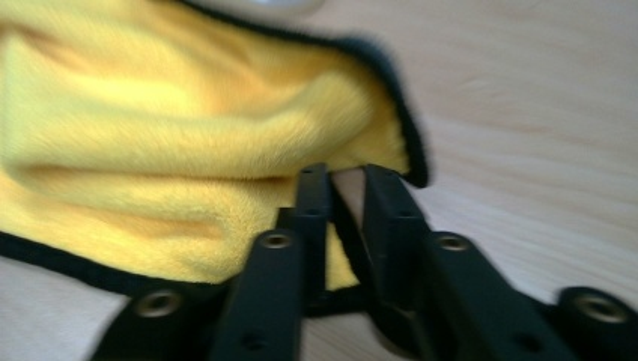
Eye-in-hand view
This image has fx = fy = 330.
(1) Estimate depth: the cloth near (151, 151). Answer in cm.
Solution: 13 cm
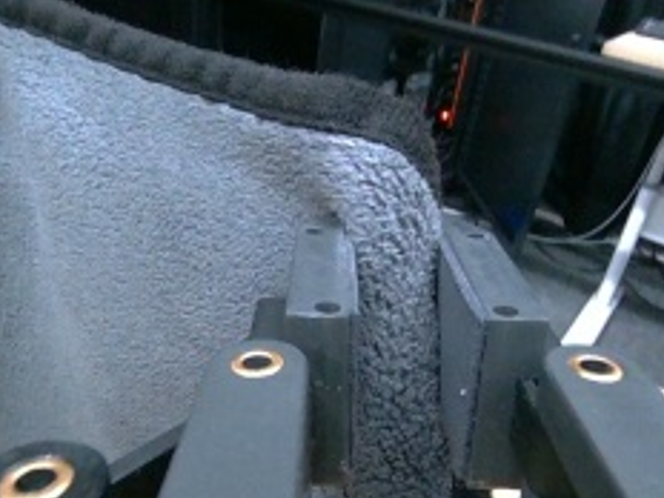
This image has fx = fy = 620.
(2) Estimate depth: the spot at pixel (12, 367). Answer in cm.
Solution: 18 cm
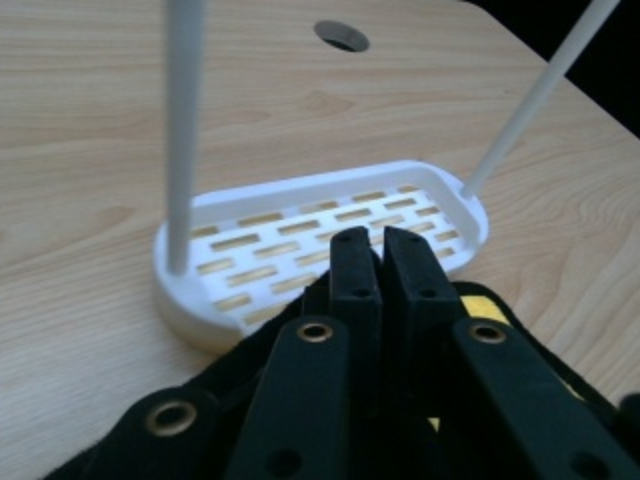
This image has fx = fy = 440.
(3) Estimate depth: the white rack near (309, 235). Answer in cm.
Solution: 21 cm
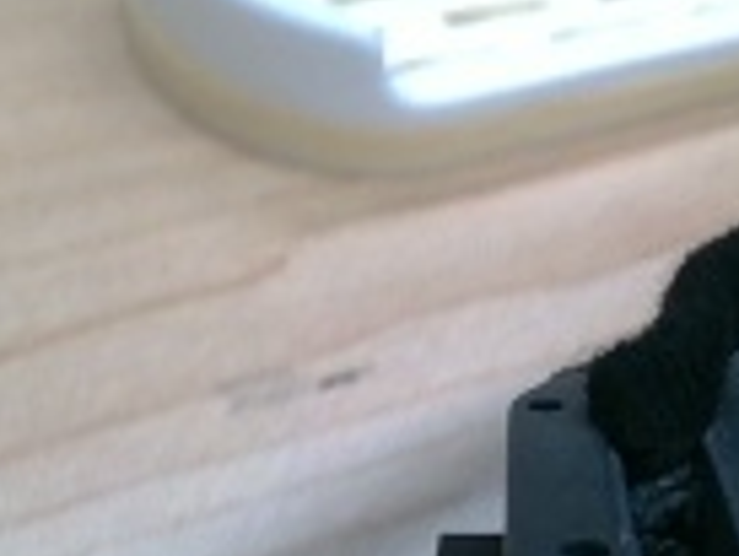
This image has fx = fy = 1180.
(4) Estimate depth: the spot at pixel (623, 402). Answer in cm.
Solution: 9 cm
